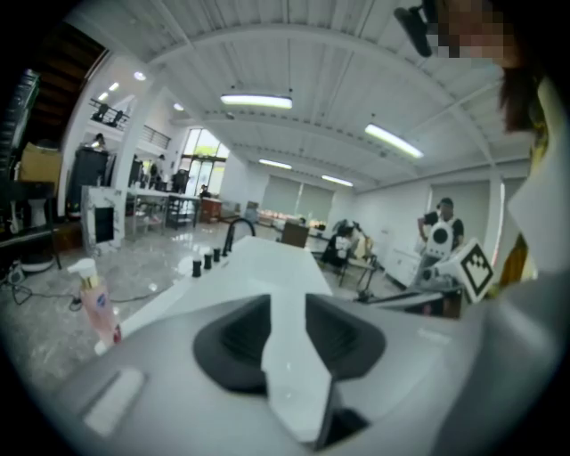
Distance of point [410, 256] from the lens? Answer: 2.16 metres.
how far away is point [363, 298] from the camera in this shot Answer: 1.52 metres.
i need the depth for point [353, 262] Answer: 2.01 metres.
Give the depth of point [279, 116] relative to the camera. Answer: 2.28 metres.
